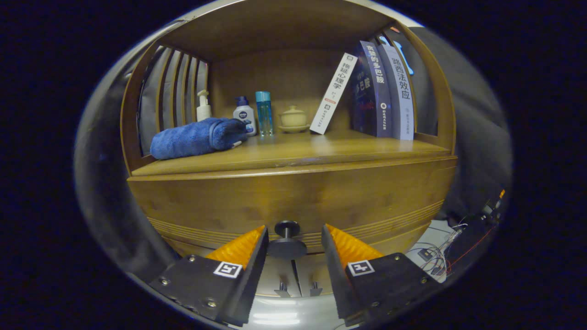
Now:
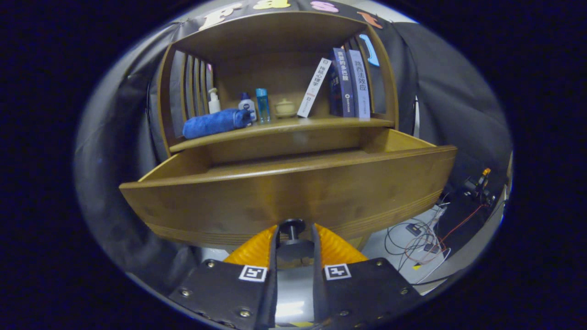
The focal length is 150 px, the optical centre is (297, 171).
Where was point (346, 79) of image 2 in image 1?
[381, 81]
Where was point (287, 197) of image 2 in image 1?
moved
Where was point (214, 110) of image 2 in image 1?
[200, 119]
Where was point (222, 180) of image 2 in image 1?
moved
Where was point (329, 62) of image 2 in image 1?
[355, 59]
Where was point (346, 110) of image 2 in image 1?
[381, 127]
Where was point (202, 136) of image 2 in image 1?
[172, 158]
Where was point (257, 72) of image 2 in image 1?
[261, 71]
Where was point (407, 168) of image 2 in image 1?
moved
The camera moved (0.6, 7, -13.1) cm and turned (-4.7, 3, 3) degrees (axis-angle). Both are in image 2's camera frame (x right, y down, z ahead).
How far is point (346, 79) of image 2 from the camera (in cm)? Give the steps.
In image 1: (381, 81)
Lens distortion: too large to triangulate
Estimated depth ≈ 33.1 cm
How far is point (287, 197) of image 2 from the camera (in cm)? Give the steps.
In image 1: it moved, so can't triangulate
Estimated depth ≈ 13.4 cm
